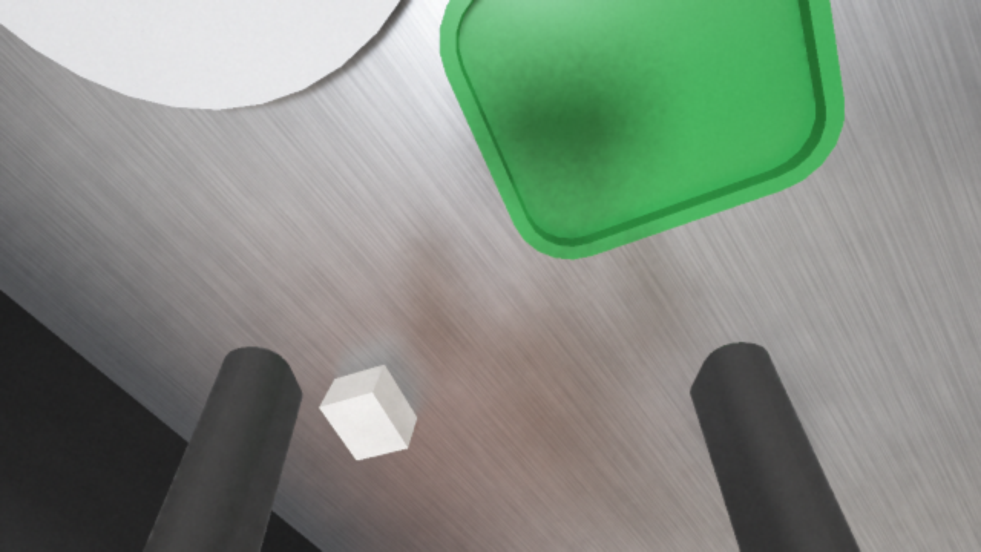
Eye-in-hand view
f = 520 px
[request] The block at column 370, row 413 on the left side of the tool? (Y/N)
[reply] Y
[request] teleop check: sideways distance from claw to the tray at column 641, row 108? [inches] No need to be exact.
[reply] 3 in to the right
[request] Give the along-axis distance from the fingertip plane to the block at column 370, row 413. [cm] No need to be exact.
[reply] about 9 cm
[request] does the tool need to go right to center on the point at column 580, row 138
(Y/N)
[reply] Y
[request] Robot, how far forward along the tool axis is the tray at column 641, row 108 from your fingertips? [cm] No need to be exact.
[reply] about 15 cm
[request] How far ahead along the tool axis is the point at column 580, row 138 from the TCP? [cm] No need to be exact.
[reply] about 15 cm
